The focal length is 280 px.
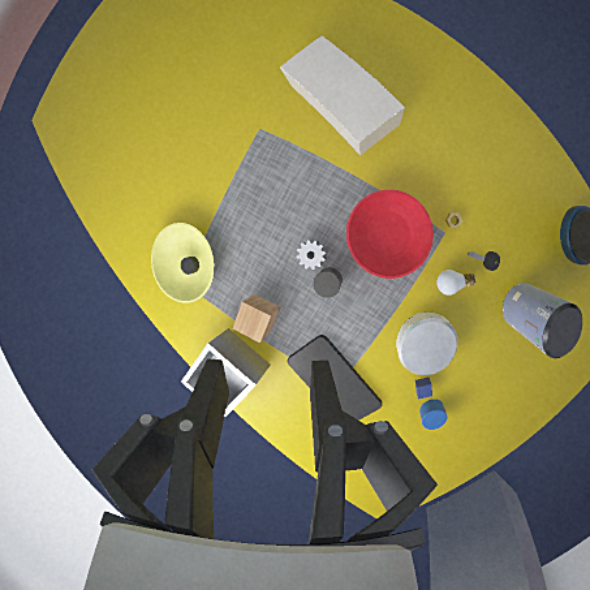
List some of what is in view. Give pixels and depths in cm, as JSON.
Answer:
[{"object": "bowl", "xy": [390, 233], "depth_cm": 34.5}, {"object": "nut", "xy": [459, 220], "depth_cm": 31.2}, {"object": "phone", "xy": [344, 374], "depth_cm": 40.4}, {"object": "bulb", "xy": [455, 281], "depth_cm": 31.2}, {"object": "gear", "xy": [306, 254], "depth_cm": 36.3}, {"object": "can", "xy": [426, 343], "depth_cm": 33.6}]

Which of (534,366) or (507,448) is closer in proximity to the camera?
(534,366)

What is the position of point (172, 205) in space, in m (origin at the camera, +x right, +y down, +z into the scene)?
(-0.205, -0.148, 0.419)

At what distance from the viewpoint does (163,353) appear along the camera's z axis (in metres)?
1.395

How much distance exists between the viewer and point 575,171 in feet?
0.797

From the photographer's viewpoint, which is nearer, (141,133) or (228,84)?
(228,84)

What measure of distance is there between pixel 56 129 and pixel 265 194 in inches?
26.97

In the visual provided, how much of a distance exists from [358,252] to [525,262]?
0.254m

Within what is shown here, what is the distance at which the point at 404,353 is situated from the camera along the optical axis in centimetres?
34.7

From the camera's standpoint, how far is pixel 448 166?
0.305 meters

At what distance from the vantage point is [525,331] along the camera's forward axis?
262 millimetres

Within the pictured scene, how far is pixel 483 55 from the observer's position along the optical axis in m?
0.661

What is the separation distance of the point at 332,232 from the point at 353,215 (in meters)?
0.047

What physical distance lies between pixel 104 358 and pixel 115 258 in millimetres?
1537

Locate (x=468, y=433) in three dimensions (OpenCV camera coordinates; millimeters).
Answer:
(301, 248, 386)

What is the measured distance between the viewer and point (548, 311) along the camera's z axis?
0.218 meters

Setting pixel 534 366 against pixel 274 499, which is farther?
pixel 274 499

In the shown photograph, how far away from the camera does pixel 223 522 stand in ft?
5.800
